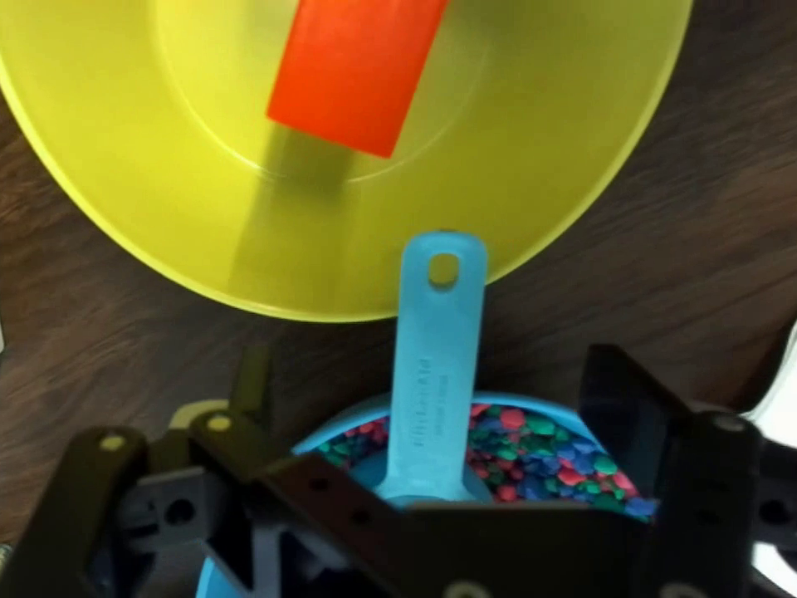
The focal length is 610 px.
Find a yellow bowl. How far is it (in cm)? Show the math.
Position in the image: (124, 178)
Opposite edges: (41, 161), (624, 161)
Size in the image = 624 - 41 = 583 px
Actual size: about 15.3 cm
Distance = focal length * actual size / size in the image = 610 * 15.3 / 583 = 16.0 cm
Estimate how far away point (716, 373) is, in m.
0.257
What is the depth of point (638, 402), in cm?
13.0
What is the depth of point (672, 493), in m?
0.089
